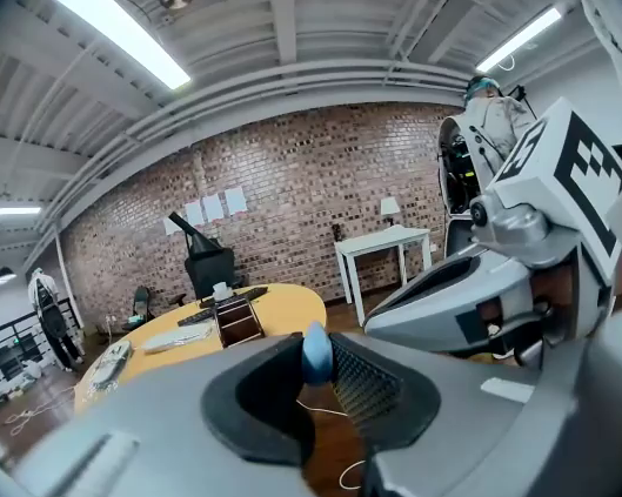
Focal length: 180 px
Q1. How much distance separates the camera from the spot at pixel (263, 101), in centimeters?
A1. about 176.4 cm

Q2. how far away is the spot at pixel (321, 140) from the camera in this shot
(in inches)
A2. about 73.9 in

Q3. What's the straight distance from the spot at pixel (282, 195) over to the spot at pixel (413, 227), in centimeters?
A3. about 164.5 cm

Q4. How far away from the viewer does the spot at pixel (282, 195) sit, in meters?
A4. about 1.942 m

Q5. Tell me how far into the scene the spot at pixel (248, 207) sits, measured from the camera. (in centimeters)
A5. about 194.5 cm

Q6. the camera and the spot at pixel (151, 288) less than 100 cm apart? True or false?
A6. false

